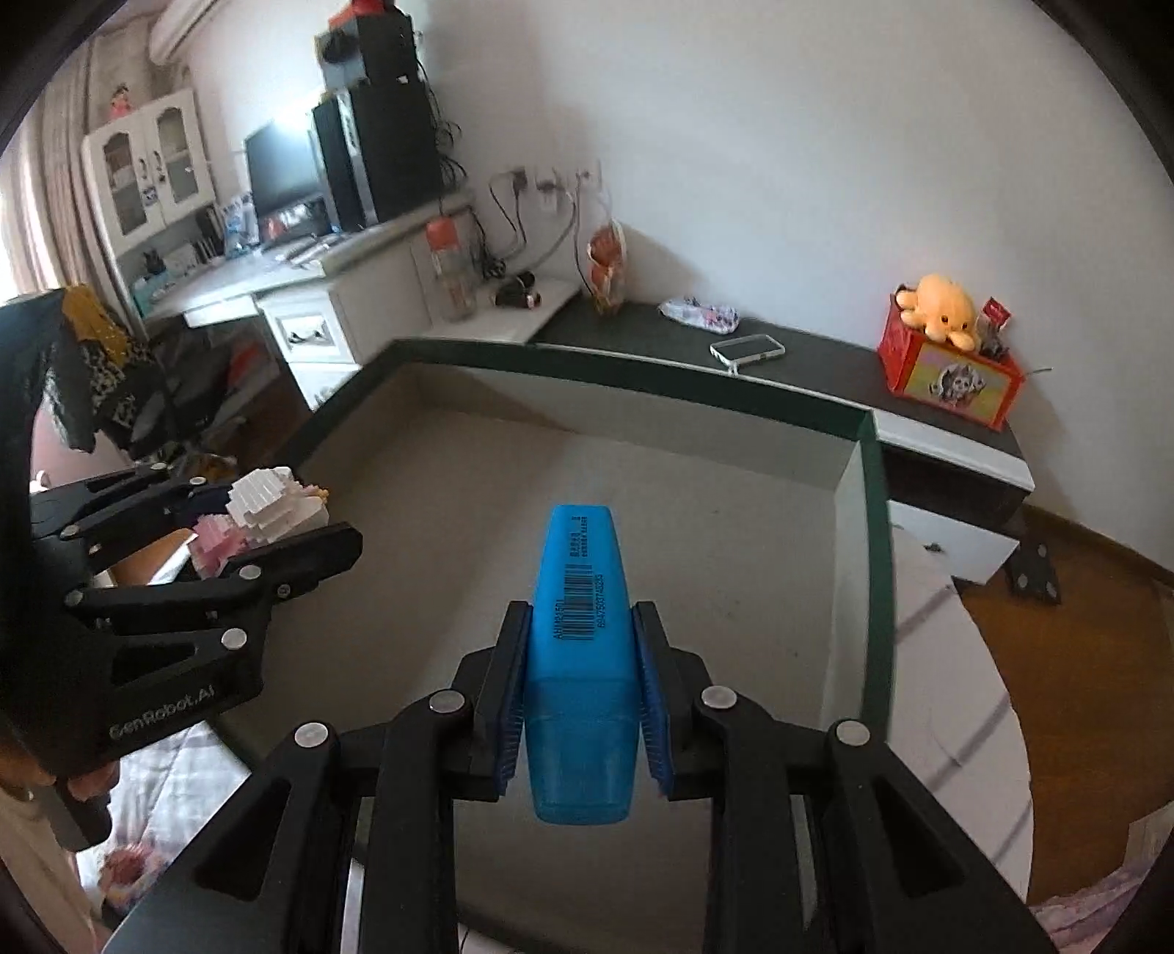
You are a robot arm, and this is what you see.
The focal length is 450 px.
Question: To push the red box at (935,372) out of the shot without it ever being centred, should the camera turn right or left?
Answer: Left.

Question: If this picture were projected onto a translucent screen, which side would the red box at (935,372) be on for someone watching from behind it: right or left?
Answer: Left.

